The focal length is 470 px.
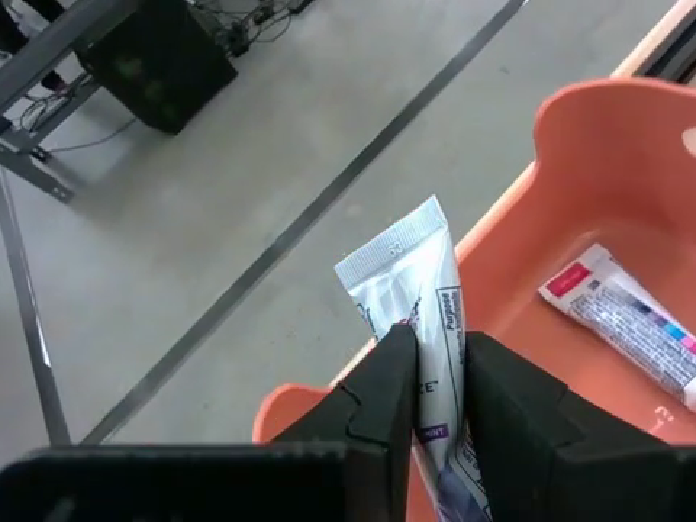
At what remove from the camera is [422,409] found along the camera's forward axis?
0.306ft

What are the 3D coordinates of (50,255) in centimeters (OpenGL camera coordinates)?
(-133.9, 2.3, -225.5)

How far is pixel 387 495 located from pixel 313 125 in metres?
1.861

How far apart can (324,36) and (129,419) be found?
5.635 ft

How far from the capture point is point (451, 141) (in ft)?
4.756

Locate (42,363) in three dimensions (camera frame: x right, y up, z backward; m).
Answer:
(-1.138, -0.384, -1.869)

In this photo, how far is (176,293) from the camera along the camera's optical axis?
1.706 meters

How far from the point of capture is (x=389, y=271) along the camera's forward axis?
114 millimetres

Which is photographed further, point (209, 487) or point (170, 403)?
point (170, 403)

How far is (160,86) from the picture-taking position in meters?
2.140

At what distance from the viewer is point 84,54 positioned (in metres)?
1.944

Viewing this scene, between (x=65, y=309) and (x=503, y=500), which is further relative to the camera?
(x=65, y=309)

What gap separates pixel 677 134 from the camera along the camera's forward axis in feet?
0.538

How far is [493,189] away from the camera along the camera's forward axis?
50.52 inches

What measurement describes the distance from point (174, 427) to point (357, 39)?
1.627m

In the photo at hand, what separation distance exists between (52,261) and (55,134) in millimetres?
1101

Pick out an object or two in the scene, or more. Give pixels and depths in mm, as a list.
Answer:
- white mini toothpaste tube (418,326): 100 mm
